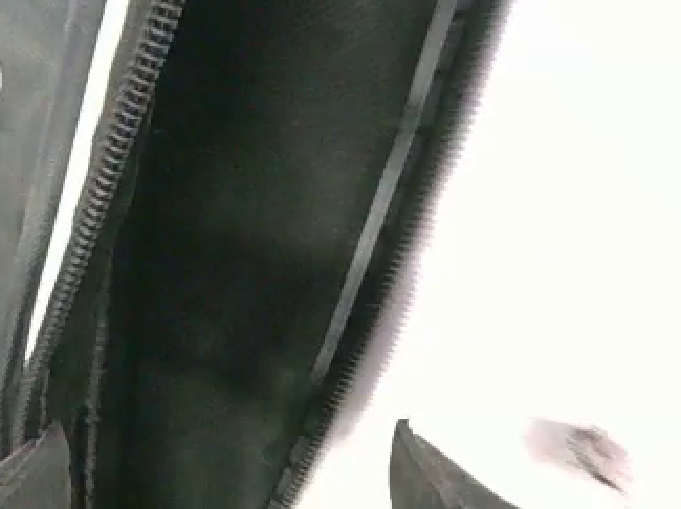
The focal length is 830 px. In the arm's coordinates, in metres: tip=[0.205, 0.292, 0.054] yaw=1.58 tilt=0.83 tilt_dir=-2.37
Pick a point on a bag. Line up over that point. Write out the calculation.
Bag: at (183, 59)
Where the gripper would land: (345, 392)
Offset right in the picture ≈ -0.036 m
Offset up in the picture ≈ 0.069 m
Picture right, in the arm's axes = (cos(yaw), sin(yaw)) = (cos(1.58), sin(1.58)) = (-0.009, 1.000)
Picture up, in the arm's axes = (-sin(yaw), cos(yaw)) = (-1.000, -0.009)
Move = offset right * picture right + offset up * picture up = -0.036 * (-0.009, 1.000) + 0.069 * (-1.000, -0.009) = (-0.069, -0.037) m
New position = tip + move = (0.205, 0.292) + (-0.069, -0.037) = (0.136, 0.255) m
Length of the move = sqrt((-0.069)^2 + (-0.037)^2) = 0.078 m
Lined up already (within 0.02 m)? 0.078 >= 0.02, so no
